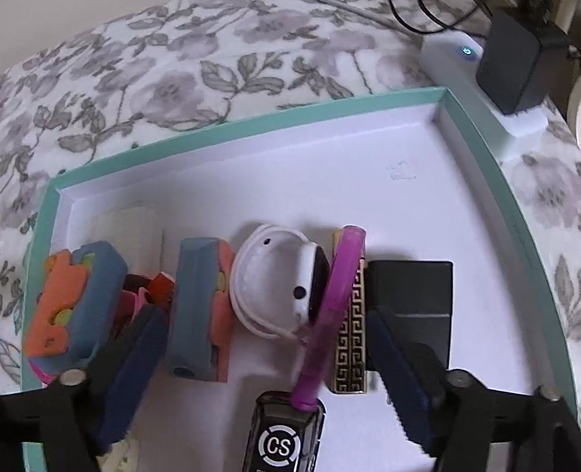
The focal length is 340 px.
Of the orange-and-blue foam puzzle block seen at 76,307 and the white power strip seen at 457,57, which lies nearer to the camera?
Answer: The orange-and-blue foam puzzle block is nearer.
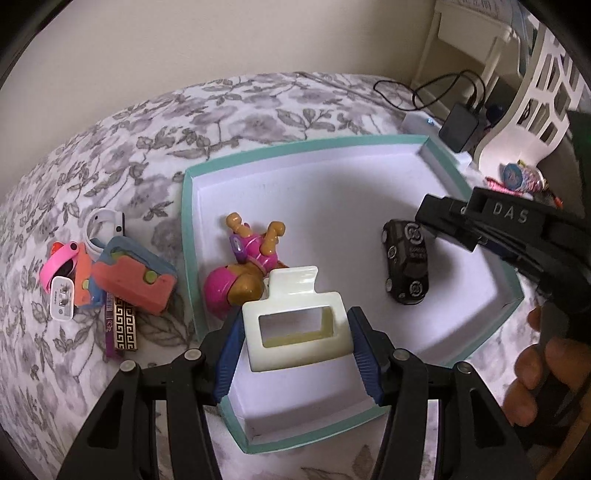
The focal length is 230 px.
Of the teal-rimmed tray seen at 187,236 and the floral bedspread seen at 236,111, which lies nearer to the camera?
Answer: The teal-rimmed tray is nearer.
